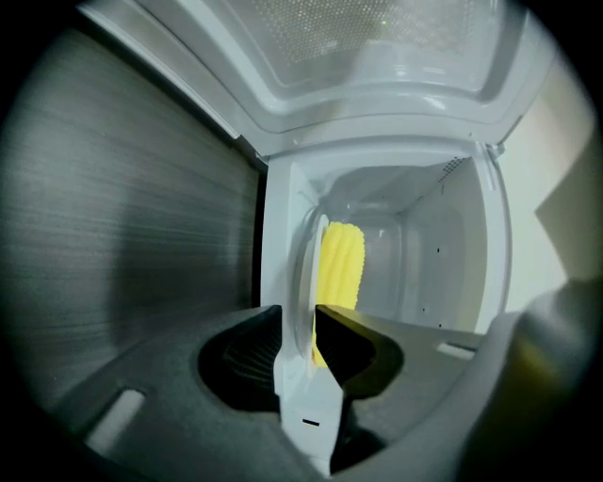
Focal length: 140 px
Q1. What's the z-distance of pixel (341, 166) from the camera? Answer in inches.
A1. Approximately 5 in

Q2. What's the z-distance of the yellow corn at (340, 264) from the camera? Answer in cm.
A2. Approximately 12 cm

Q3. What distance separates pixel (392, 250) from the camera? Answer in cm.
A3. Approximately 30 cm

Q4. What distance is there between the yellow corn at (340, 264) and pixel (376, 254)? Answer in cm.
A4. Approximately 24 cm

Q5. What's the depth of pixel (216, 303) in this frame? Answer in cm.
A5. Approximately 11 cm

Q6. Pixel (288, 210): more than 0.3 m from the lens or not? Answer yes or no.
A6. No

